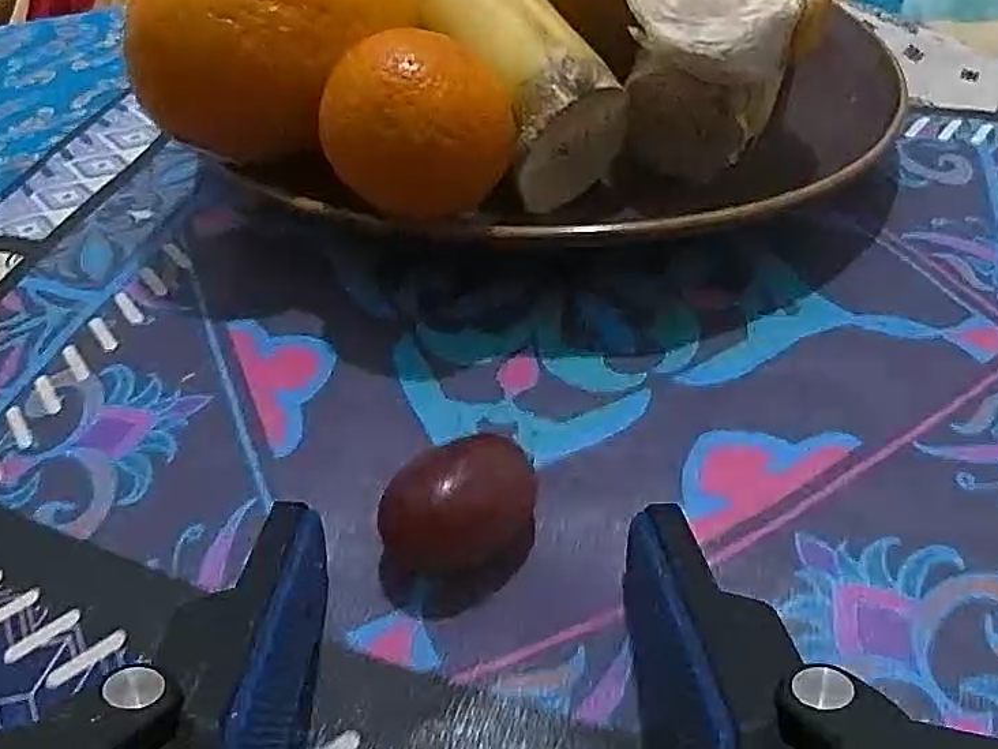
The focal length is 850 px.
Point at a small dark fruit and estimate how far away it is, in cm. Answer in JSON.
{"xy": [460, 506], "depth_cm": 11.7}
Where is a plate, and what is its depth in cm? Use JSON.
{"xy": [845, 100], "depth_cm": 19.7}
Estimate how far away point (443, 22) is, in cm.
17.6
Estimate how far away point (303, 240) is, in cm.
19.4
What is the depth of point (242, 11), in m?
0.150
